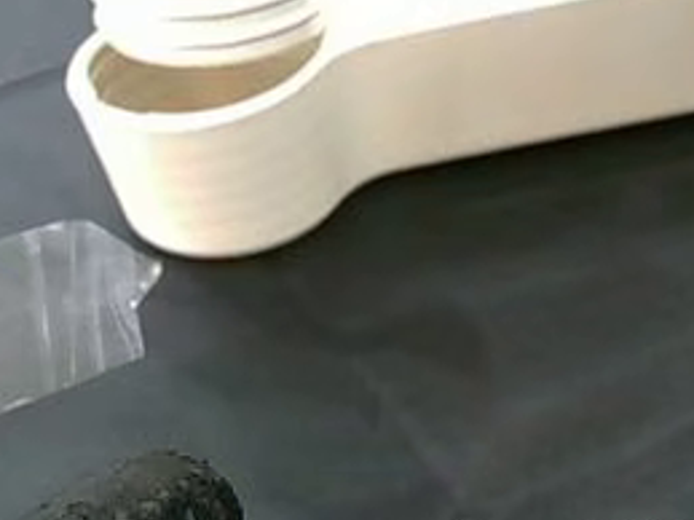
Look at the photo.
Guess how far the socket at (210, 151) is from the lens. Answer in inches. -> Roughly 8.5 inches.
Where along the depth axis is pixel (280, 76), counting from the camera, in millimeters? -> Roughly 225 millimeters.
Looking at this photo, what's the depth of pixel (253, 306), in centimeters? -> Roughly 22.1 centimeters.
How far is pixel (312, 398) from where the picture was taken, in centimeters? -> Roughly 20.0 centimeters.
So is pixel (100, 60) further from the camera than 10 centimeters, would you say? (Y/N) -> Y.
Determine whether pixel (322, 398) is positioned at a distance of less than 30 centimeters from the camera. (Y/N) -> Y.
